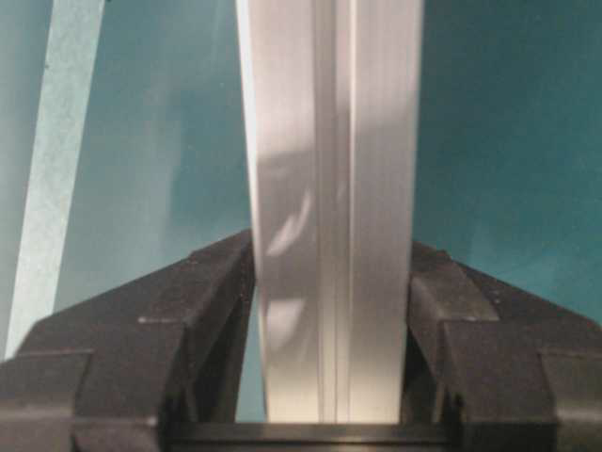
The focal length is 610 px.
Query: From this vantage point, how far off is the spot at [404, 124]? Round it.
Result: approx. 4 inches
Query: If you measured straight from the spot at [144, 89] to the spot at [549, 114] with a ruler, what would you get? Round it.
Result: approx. 4 inches
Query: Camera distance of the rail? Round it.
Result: approx. 4 inches
